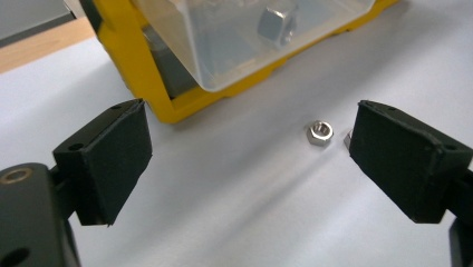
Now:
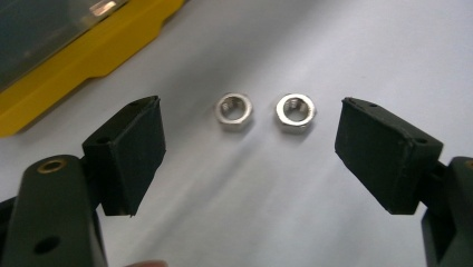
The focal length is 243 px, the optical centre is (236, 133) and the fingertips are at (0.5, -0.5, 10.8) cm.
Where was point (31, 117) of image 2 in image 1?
[188, 114]
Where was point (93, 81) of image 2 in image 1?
[225, 99]
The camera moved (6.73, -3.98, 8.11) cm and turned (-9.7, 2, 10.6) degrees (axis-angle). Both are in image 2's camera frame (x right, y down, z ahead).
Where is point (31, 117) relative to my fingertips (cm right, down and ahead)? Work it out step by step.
Match in image 1: (188, 114)
Lens distortion: small
Corrected for the turn = (188, 114) rotated by (9.7, -2, -10.6) degrees = (171, 82)
Parallax in x = 171 - 31 = 140 px
Pixels from centre = 171 - 236 = -65 px
Depth = (focal length × move right - pixels from centre × move ahead) / parallax = (243 × 6.73 - (-65) × 8.11) / 140 = (1635.39 - (-527.15)) / 140 = 2162.54 / 140 = 15.4 cm
Right of the camera = (x - centre x) × depth / focal length = (31 - 236) × 15.4 / 243 = -13.0 cm
Down from the camera = (y - centre y) × depth / focal length = (117 - 133) × 15.4 / 243 = -1.0 cm
From the fingertips = (right, down, depth) - fingertips = (-13.0, -1.0, 15.4) - (0.5, -0.5, 10.8) = (-13.5, -0.5, 4.6) cm
Would the fingertips close on that exact spot? no
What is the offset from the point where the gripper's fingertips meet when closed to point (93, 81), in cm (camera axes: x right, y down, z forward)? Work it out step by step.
Match in image 1: (225, 99)
Lens distortion: small
Corrected for the turn = (225, 99) rotated by (9.7, -2, -10.6) degrees = (206, 59)
Parallax in x = 206 - 93 = 113 px
Pixels from centre = 206 - 236 = -30 px
Depth = (focal length × move right - pixels from centre × move ahead) / parallax = (243 × 6.73 - (-30) × 8.11) / 113 = (1635.39 - (-243.3)) / 113 = 1878.69 / 113 = 16.6 cm
Right of the camera = (x - centre x) × depth / focal length = (93 - 236) × 16.6 / 243 = -9.8 cm
Down from the camera = (y - centre y) × depth / focal length = (81 - 133) × 16.6 / 243 = -3.6 cm
From the fingertips = (right, down, depth) - fingertips = (-9.8, -3.6, 16.6) - (0.5, -0.5, 10.8) = (-10.3, -3.1, 5.8) cm
Would the fingertips close on that exact spot? no
